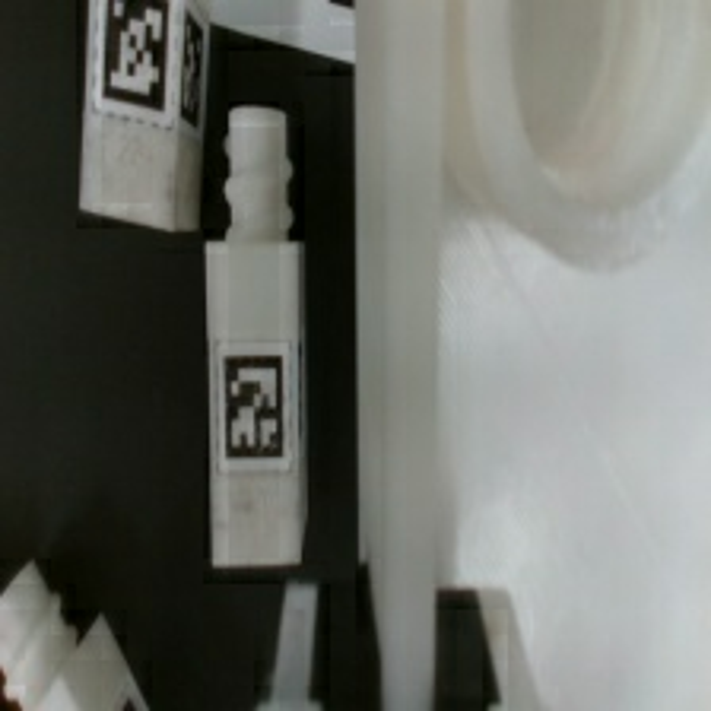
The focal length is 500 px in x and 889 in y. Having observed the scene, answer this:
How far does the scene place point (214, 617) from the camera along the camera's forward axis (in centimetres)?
20.3

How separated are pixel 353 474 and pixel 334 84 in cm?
8.6

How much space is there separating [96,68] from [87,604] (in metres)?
0.119

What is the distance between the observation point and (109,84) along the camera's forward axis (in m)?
0.160

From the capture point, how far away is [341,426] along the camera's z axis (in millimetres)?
199

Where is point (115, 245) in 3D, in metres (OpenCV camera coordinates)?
(-0.094, -0.022, 0.193)

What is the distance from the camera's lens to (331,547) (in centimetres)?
20.2

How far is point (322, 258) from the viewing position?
7.67 inches

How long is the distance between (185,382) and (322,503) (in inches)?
2.36

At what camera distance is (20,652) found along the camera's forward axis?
0.179 m

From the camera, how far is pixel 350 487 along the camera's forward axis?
201 mm

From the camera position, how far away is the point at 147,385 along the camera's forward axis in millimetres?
197

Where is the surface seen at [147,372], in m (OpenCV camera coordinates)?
(-0.083, 0.005, 0.196)

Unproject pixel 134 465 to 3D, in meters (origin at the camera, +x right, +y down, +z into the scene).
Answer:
(-0.089, 0.026, 0.199)

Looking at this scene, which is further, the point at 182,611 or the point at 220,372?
the point at 182,611

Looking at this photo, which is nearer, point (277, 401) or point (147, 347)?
point (277, 401)

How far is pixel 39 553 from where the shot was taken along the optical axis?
0.200 metres

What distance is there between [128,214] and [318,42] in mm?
76

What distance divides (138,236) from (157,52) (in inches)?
1.91

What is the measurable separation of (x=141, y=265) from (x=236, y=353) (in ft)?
0.177

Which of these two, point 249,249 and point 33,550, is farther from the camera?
point 33,550
